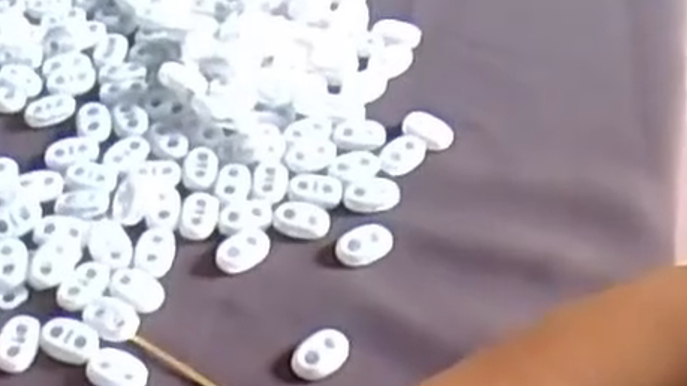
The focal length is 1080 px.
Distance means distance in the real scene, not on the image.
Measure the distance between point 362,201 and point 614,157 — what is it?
0.119 meters

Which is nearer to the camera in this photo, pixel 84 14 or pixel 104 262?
pixel 104 262

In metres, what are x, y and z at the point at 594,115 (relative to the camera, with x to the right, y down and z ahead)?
(0.113, -0.035, 0.506)

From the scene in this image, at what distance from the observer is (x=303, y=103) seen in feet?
1.567

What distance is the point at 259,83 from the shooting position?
18.94 inches

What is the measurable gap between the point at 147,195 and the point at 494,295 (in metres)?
0.144

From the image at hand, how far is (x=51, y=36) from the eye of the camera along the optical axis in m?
0.498

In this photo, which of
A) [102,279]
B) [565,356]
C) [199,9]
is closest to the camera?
[565,356]

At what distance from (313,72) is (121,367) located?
0.565 ft

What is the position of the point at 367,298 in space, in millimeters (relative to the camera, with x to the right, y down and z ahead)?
(9, 40, 417)

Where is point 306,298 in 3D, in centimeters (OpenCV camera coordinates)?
(-1.5, 4.0, 41.4)

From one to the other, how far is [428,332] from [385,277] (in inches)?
1.15

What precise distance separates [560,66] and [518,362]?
23.4 centimetres

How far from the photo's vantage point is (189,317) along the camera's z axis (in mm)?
404

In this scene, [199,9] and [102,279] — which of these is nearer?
[102,279]

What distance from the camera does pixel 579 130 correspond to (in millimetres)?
498

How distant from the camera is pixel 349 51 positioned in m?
0.507

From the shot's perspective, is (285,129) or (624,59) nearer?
(285,129)

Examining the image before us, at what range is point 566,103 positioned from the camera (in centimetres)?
51.1

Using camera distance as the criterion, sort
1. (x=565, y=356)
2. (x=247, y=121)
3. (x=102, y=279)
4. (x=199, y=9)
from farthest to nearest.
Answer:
(x=199, y=9), (x=247, y=121), (x=102, y=279), (x=565, y=356)

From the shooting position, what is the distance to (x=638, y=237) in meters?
0.451

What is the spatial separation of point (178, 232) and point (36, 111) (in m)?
0.097

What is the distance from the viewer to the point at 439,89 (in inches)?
19.70
